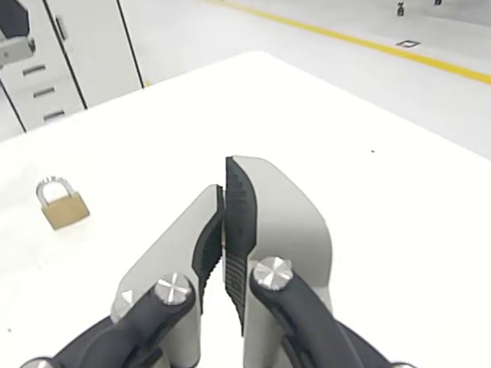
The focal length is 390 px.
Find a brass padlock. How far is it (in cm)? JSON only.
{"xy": [66, 209], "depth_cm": 44.6}
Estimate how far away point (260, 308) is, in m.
0.088
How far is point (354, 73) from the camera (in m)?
2.175
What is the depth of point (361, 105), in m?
0.506
